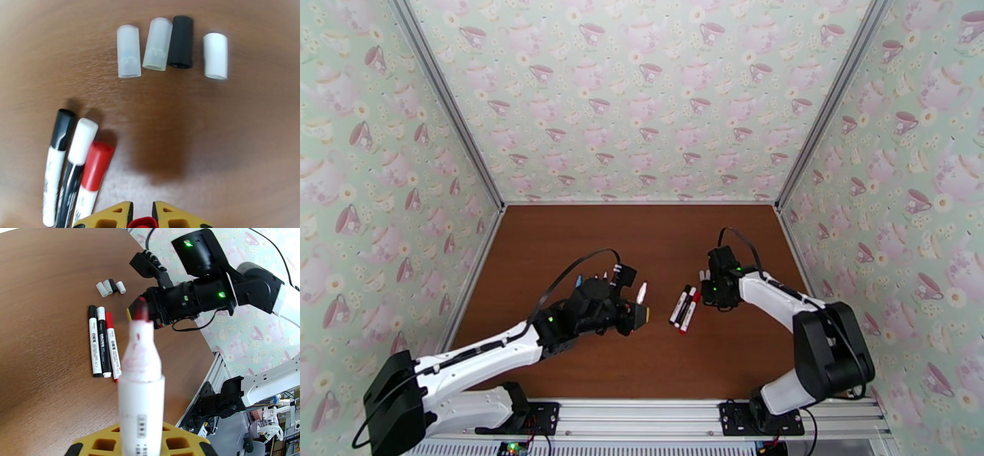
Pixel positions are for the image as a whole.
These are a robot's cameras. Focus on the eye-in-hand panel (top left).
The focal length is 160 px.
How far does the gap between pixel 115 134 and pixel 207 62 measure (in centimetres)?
8.4

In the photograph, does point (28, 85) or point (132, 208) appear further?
point (28, 85)

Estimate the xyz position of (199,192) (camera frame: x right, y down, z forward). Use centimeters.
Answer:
(4.5, 5.6, 11.9)

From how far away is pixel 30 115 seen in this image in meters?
0.122

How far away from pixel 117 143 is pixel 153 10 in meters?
0.110

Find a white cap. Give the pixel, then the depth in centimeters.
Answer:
(83, 139), 10.6 centimeters

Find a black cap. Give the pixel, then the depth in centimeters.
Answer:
(63, 128), 10.7 centimeters

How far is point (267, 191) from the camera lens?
0.114 meters

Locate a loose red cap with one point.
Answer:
(141, 224)

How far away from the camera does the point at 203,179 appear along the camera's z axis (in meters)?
0.117

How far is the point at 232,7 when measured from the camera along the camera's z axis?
0.294ft

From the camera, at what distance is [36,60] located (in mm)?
113

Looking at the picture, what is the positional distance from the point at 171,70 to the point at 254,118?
0.078 meters

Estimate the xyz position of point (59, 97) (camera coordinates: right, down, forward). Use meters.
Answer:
(-0.073, -0.024, 0.116)

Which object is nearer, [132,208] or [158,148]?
[132,208]

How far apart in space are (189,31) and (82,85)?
0.088m

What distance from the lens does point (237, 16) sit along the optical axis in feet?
0.299

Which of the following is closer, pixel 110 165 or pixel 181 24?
pixel 181 24

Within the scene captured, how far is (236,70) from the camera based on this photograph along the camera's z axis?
101mm

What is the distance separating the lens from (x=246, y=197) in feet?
0.382
